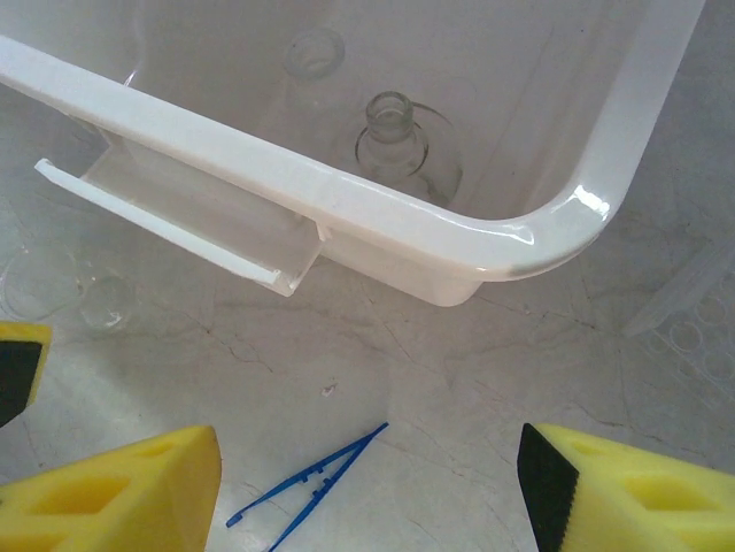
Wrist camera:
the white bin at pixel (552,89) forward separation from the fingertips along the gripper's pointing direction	26 cm.
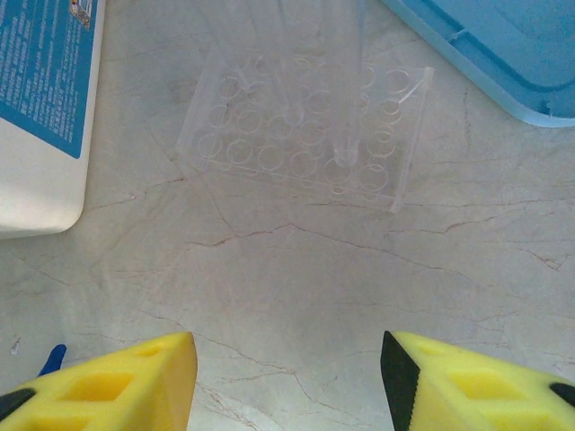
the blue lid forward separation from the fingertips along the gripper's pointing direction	17 cm.
